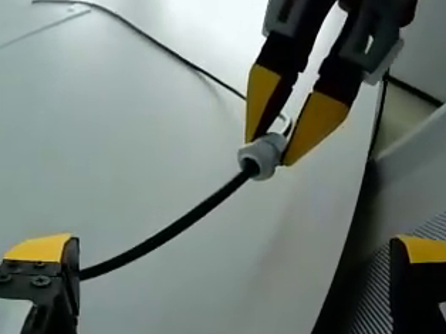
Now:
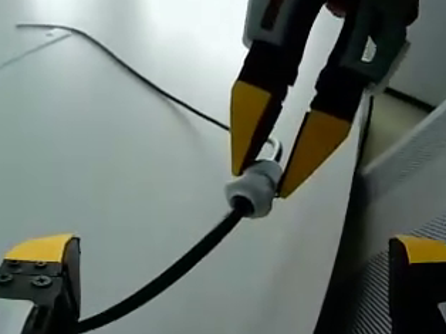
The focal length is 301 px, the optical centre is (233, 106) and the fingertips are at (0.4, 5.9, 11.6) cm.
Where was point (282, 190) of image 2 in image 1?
[285, 159]
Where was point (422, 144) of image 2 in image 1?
[435, 134]
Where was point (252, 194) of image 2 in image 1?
[259, 158]
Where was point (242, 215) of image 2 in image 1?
[248, 176]
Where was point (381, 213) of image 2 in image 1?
[392, 200]
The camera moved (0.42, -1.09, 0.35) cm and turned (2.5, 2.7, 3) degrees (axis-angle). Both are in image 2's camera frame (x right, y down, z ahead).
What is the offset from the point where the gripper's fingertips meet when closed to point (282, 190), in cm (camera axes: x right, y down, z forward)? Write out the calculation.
Match in image 1: (285, 159)
Lens distortion: too large to triangulate
Depth by eye: about 14.3 cm
Right of the camera: about 2.4 cm
Down from the camera: about 4.2 cm
Offset = (right, down, depth) - fingertips = (2.4, 4.2, 14.3) - (0.4, 5.9, 11.6) = (2.0, -1.7, 2.7) cm
Is that point where the fingertips would close? no
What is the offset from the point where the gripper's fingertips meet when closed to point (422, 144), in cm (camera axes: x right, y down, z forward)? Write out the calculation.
Match in image 1: (435, 134)
Lens distortion: too large to triangulate
Depth by eye: about 28.7 cm
Right of the camera: about 21.2 cm
Down from the camera: about 4.2 cm
Offset = (right, down, depth) - fingertips = (21.2, 4.2, 28.7) - (0.4, 5.9, 11.6) = (20.8, -1.7, 17.1) cm
Is that point where the fingertips would close? no
